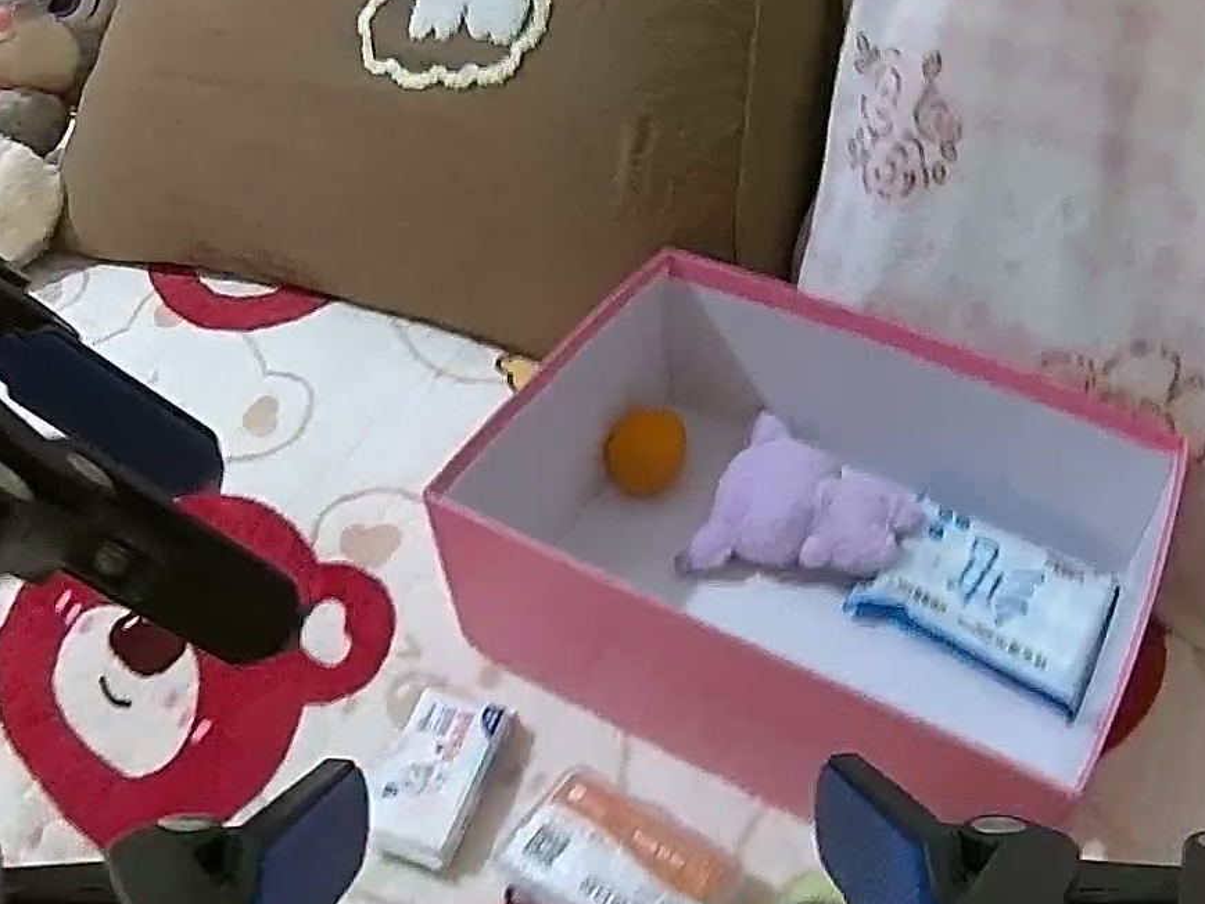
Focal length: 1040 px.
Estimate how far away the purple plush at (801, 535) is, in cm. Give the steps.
Actual size ≈ 8.9 cm
Opposite edges: (717, 487), (869, 574)
Size in the image = √((869 - 717)² + (574 - 487)²) = 175 px
Distance = focal length · actual size / size in the image = 1040 · 8.9 / 175 = 52.9 cm
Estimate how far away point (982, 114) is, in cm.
40.6
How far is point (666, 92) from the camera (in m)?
0.489
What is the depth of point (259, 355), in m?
0.674
